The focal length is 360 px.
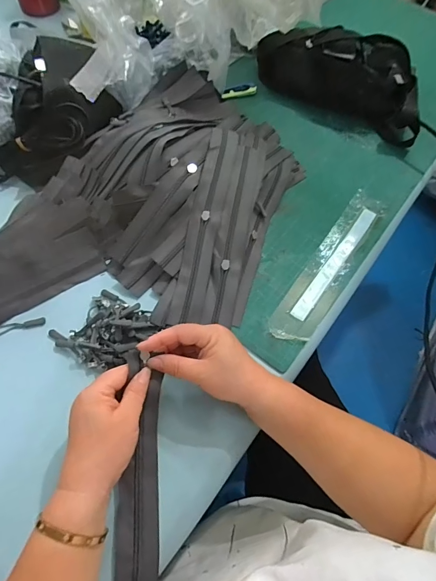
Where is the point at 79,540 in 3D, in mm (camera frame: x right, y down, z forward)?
(-109, 198, 284)

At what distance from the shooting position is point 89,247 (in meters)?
0.475

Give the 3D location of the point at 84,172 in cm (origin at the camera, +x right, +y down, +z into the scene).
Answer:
(-18.4, -16.2, 49.4)

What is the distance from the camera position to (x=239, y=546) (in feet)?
1.280

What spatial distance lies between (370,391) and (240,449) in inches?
36.07

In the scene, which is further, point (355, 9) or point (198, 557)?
point (355, 9)

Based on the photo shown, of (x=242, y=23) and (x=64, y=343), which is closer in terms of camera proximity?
(x=64, y=343)

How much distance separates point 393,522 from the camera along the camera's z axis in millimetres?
322

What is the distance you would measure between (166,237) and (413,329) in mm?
1114

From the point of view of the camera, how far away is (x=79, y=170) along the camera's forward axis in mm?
493

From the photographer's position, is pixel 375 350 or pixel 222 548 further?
pixel 375 350

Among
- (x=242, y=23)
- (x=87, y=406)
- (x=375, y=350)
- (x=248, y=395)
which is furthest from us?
(x=375, y=350)

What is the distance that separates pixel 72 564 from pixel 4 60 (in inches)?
27.33

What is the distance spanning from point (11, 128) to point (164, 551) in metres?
0.569

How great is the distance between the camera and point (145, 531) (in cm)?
34.1

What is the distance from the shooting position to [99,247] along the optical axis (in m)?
0.479

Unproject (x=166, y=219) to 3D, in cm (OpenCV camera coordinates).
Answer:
(-6.7, -9.3, 47.0)

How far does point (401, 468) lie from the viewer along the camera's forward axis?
335 mm

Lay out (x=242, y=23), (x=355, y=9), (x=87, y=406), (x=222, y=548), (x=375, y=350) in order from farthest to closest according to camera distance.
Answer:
(x=375, y=350)
(x=355, y=9)
(x=242, y=23)
(x=222, y=548)
(x=87, y=406)

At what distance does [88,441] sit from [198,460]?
0.123 metres

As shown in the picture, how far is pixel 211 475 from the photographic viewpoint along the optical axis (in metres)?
0.373

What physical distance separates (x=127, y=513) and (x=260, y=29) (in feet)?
2.624

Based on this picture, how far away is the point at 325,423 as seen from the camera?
347 millimetres
